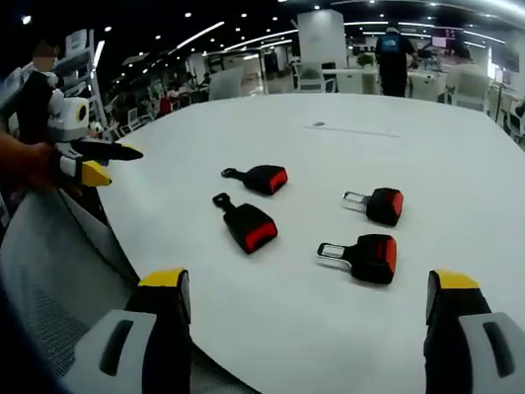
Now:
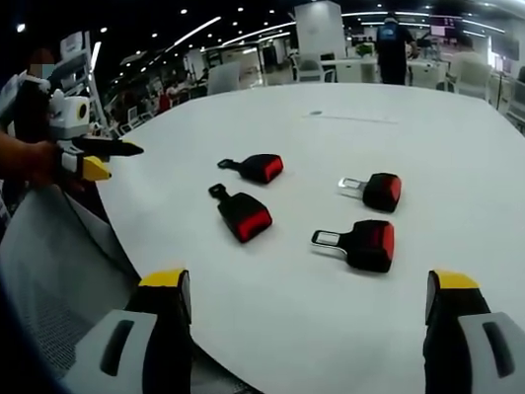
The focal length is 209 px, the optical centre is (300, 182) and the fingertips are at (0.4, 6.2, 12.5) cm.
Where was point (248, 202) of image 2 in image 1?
[253, 214]
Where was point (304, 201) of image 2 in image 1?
[308, 214]
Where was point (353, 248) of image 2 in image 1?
[357, 261]
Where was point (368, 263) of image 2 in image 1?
[372, 275]
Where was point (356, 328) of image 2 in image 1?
[360, 336]
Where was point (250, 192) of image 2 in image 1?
[255, 203]
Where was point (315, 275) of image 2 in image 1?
[320, 287]
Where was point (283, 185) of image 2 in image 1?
[288, 196]
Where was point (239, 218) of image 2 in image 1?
[244, 229]
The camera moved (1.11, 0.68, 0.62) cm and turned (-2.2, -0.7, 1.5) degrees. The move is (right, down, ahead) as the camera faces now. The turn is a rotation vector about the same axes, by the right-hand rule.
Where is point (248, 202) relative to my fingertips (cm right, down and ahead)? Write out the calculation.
Same point in image 1: (253, 214)
Lens distortion: small
With the camera's turn undone = (253, 214) rotated by (2.2, 0.7, -1.5) degrees = (257, 207)
Shift in x = 257 − 248 = 9 px, too small to triangulate
Estimated depth ≈ 26.6 cm
Right of the camera ≈ -6.8 cm
Down from the camera ≈ 2.7 cm
Offset = (right, down, depth) − fingertips = (-6.8, 2.7, 26.6) − (0.4, 6.2, 12.5) = (-7.2, -3.5, 14.1) cm
Is that point where the fingertips would close? no
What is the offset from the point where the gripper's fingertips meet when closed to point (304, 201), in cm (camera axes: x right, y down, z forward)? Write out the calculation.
Same point in image 1: (308, 214)
Lens distortion: small
With the camera's turn undone = (308, 214) rotated by (2.2, 0.7, -1.5) degrees = (311, 206)
Shift in x = 311 − 304 = 7 px, too small to triangulate
Estimated depth ≈ 29.9 cm
Right of the camera = (x − centre x) × depth ÷ focal length = (304 − 300) × 29.9 ÷ 209 = 0.6 cm
Down from the camera = (y − centre y) × depth ÷ focal length = (201 − 182) × 29.9 ÷ 209 = 2.7 cm
Offset = (right, down, depth) − fingertips = (0.6, 2.7, 29.9) − (0.4, 6.2, 12.5) = (0.2, -3.5, 17.4) cm
Is that point where the fingertips would close? no
